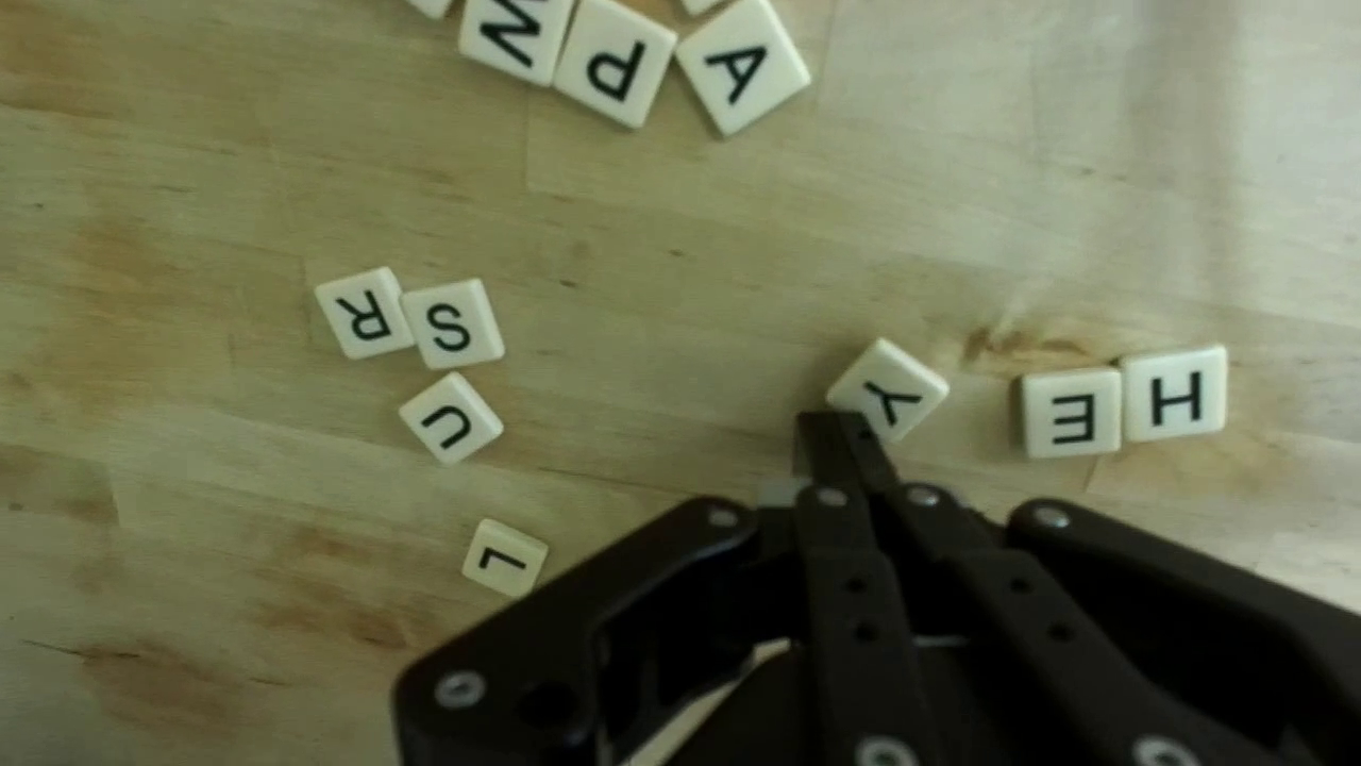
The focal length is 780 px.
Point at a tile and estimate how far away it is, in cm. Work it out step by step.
Position in the image: (617, 54)
Endpoints: (566, 40), (661, 80)
Size in the image = sqrt((661 - 566)^2 + (80 - 40)^2) = 103 px
True size ≈ 1.9 cm
Distance from the camera = focal length * true size / size in the image = 780 * 1.9 / 103 = 14.4 cm
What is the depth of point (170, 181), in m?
0.17
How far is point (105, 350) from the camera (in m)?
0.20
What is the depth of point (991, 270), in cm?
15.5
